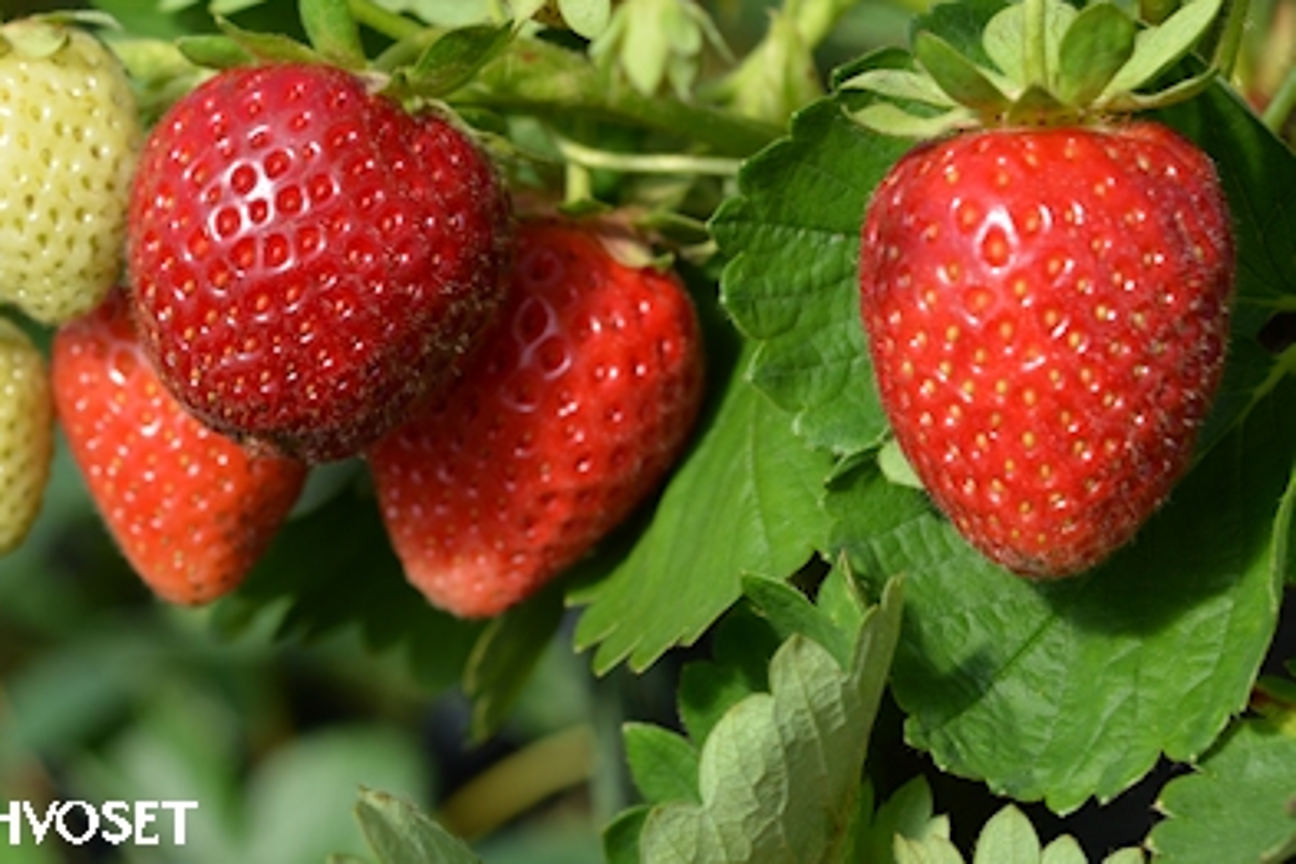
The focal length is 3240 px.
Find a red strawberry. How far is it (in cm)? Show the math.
Pixel: (1050, 328)
Edge pixels: (1037, 575), (1060, 130)
Apparent size = sqrt((1060 - 1037)^2 + (575 - 130)^2) = 446 px
Physical size: about 3.7 cm
Distance from the camera = focal length * physical size / apparent size = 3240 * 3.7 / 446 = 26.9 cm
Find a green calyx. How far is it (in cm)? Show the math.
Pixel: (1027, 84)
Edge pixels: (842, 87), (1215, 21)
Apparent size = sqrt((1215 - 842)^2 + (87 - 21)^2) = 379 px
Physical size: about 3.2 cm
Distance from the camera = focal length * physical size / apparent size = 3240 * 3.2 / 379 = 27.4 cm
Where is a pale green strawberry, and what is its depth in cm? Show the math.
Pixel: (28, 163)
Edge pixels: (8, 24), (54, 321)
Apparent size = sqrt((54 - 8)^2 + (321 - 24)^2) = 301 px
Physical size: about 2.9 cm
Distance from the camera = focal length * physical size / apparent size = 3240 * 2.9 / 301 = 31.2 cm
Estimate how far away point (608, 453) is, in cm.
32.5
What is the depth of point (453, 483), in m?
0.33
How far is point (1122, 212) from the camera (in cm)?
26.9
